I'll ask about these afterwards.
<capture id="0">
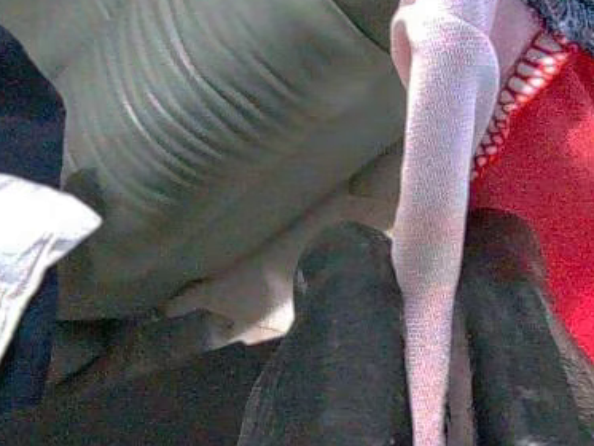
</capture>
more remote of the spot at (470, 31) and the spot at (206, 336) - the spot at (206, 336)
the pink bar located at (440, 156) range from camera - 0.071 meters
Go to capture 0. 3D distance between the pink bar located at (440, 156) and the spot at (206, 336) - 1.059 meters
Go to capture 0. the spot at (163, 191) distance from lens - 0.722 meters
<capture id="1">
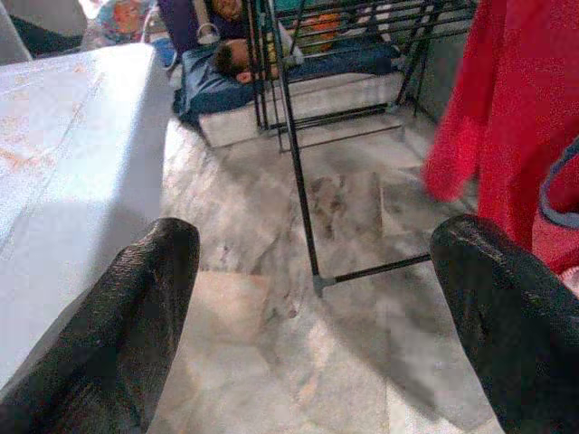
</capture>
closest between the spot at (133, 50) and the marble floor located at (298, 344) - the spot at (133, 50)
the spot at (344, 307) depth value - 0.859 meters
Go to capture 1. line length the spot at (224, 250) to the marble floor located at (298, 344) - 0.341 meters
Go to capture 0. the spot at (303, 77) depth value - 0.646 meters
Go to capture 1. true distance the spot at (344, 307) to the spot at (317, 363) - 0.145 meters
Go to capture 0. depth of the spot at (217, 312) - 1.097 meters
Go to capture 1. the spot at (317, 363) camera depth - 0.779 meters
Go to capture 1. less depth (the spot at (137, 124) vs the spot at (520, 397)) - the spot at (520, 397)
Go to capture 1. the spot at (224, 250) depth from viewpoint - 1.017 meters
